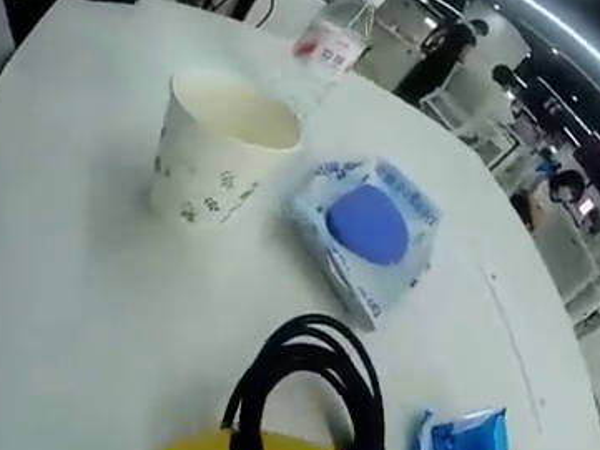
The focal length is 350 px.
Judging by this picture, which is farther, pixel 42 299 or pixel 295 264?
pixel 295 264

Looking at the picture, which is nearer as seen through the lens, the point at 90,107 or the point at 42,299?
the point at 42,299

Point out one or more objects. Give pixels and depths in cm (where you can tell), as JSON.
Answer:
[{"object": "cup", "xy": [218, 143], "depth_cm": 14.7}, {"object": "black cable", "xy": [309, 391]}, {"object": "blue-patched packet", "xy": [368, 231], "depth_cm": 29.3}]

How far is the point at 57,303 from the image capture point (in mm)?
130

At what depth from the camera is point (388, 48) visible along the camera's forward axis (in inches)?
170.82

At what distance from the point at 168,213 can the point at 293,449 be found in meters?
0.146

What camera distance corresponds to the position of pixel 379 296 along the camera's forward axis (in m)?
0.250

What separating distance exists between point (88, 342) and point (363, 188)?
275 millimetres

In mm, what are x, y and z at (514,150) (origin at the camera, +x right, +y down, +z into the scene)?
(2180, -832, 3033)

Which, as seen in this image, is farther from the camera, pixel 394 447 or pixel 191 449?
pixel 394 447

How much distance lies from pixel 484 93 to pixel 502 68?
1.331 feet

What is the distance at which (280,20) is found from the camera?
5.994 ft

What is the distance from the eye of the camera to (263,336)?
18.5 centimetres

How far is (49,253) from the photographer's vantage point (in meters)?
0.142

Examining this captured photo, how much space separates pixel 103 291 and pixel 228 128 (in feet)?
0.374

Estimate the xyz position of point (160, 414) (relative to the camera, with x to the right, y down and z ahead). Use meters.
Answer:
(-0.059, 0.081, 0.127)

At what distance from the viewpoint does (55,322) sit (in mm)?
124

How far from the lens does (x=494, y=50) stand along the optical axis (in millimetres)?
4273
